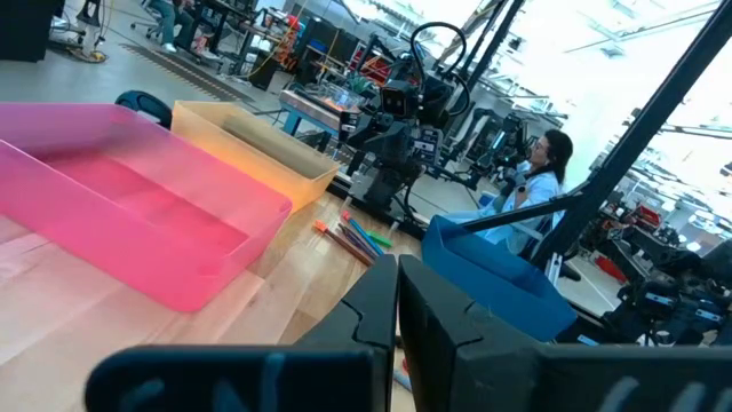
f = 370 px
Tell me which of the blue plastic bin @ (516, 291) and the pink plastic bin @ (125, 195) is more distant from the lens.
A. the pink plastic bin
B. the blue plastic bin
B. the blue plastic bin
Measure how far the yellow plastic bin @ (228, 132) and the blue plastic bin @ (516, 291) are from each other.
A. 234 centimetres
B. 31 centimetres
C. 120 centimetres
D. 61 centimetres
D. 61 centimetres
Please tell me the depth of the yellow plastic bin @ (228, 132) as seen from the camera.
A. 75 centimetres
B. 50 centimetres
A. 75 centimetres
